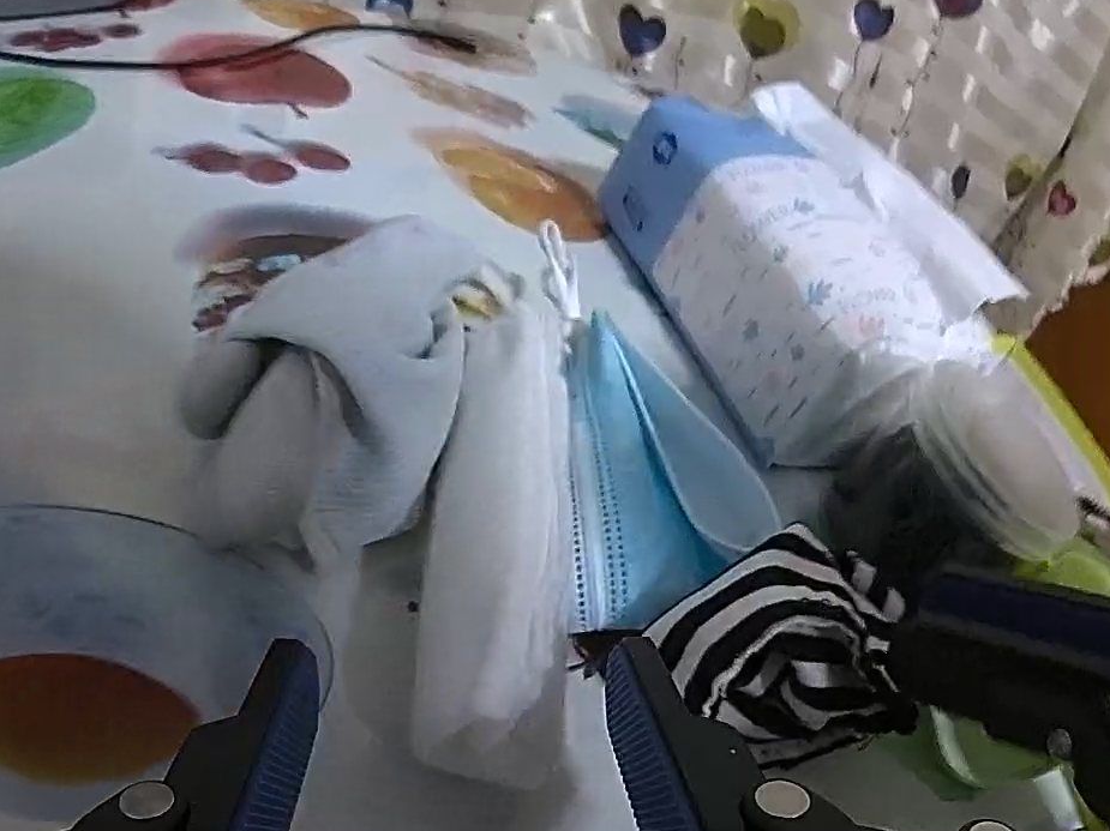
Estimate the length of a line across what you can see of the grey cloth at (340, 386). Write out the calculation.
Real span ≈ 4.9 cm
Edge pixels: (195, 360), (455, 408)
Span in the image = sqrt((455 - 195)^2 + (408 - 360)^2) = 264 px
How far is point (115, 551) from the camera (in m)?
0.14
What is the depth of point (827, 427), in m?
0.20
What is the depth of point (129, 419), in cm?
16.2
